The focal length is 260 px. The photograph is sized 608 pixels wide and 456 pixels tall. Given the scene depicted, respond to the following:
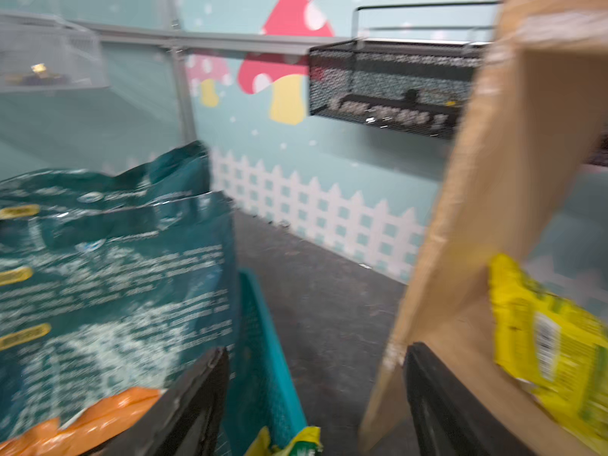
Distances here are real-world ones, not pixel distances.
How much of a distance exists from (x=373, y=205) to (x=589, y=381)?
0.456 m

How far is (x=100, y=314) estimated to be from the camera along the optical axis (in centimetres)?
24.0

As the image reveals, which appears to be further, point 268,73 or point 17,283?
point 268,73

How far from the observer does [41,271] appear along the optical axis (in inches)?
8.88

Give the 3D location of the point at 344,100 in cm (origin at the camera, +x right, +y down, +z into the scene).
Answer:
(6.4, -18.4, 38.7)

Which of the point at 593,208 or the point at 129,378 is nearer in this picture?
the point at 129,378

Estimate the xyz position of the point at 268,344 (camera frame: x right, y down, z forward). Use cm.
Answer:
(-4.5, 13.9, 33.5)

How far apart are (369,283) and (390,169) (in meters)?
0.238

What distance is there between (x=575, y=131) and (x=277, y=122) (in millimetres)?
563

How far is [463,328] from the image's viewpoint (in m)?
0.224

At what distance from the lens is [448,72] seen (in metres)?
0.351

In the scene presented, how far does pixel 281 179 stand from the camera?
0.705 meters

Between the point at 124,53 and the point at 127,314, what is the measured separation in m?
0.650

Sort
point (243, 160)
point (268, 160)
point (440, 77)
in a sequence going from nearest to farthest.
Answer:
1. point (440, 77)
2. point (268, 160)
3. point (243, 160)

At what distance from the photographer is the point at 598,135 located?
0.657 feet

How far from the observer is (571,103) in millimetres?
147

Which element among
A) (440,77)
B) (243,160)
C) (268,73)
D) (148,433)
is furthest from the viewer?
(243,160)

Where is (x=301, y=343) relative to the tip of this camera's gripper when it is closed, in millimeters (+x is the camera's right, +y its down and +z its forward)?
(-8, 140, 356)

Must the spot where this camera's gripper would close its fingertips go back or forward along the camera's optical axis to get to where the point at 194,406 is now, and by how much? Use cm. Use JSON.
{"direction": "back", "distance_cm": 2.7}

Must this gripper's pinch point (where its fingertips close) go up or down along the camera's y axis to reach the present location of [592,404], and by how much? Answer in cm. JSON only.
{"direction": "down", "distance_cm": 4.9}

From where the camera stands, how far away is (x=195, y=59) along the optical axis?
2.281ft

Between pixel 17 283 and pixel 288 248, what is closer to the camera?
pixel 17 283

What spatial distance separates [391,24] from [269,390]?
1.829 ft

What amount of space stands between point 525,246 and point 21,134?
854mm

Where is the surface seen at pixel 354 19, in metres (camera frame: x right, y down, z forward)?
(0.093, -0.356, 0.454)

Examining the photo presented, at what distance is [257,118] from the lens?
2.181 feet

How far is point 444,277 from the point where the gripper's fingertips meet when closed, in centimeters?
12.8
